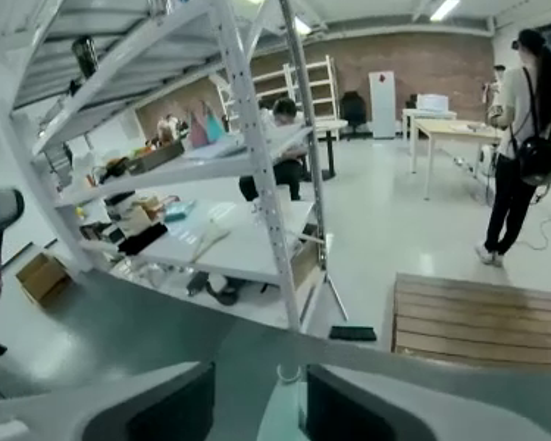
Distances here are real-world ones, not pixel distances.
How far is point (276,61) located from point (247,119)? Roughly is fine.
19 feet
Can you tell how far point (276,61) is from the camera? Roughly is fine.
16 feet
Work out how far point (366,216) is from the camera's viewpoint. Roughly is fine.
7 feet
Checking: how far is point (460,180) from my camera right now? Roughly is fine.
8 feet
Work out how far point (72,346) is from the camera's viewpoint. Roughly is fine.
3 feet
What's the distance to point (440,147) from the camera position? Roughly is fine.
12 feet
Is it the case that point (247,119) is closer to the camera than point (62,343)?
yes
